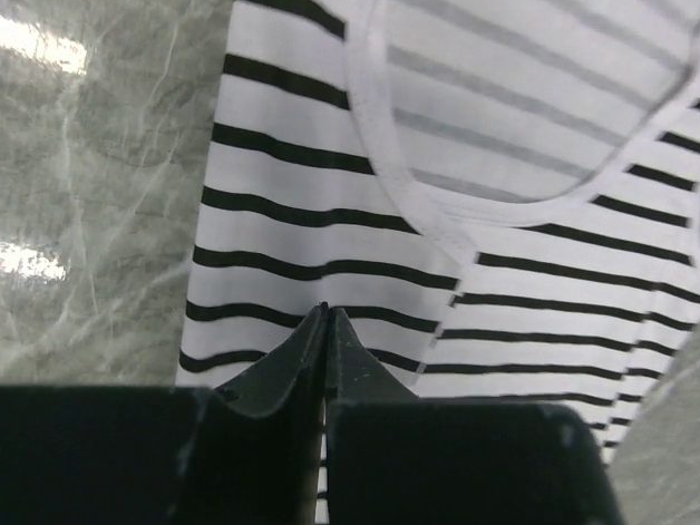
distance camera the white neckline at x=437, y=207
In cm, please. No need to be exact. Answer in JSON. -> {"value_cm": 17}
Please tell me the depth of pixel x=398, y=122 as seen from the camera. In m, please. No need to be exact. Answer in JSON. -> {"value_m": 0.15}
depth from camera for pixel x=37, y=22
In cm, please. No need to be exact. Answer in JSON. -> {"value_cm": 11}
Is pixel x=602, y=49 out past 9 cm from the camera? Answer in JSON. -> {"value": true}
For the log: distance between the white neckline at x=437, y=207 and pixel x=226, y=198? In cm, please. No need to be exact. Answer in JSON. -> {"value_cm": 8}
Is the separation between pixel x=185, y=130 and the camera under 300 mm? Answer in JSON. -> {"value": true}
